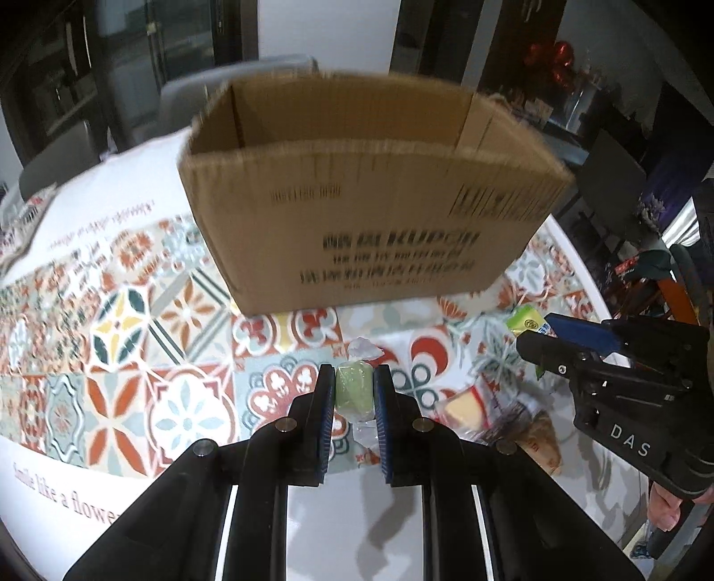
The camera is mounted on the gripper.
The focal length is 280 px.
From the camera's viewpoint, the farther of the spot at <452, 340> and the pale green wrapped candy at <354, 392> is the spot at <452, 340>.
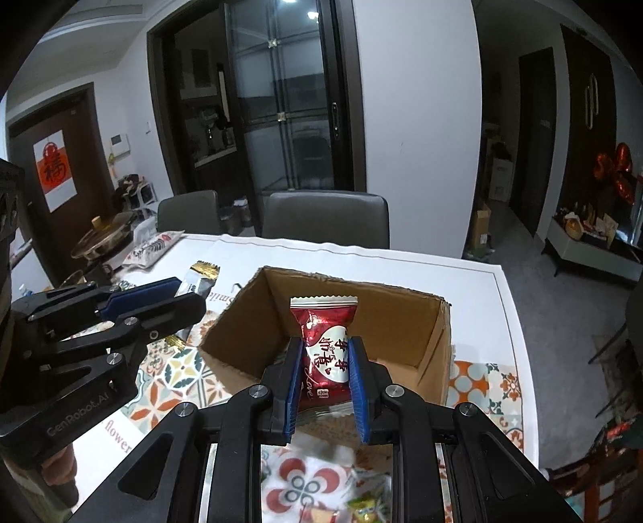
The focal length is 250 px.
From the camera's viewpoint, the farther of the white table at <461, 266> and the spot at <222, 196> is the spot at <222, 196>.
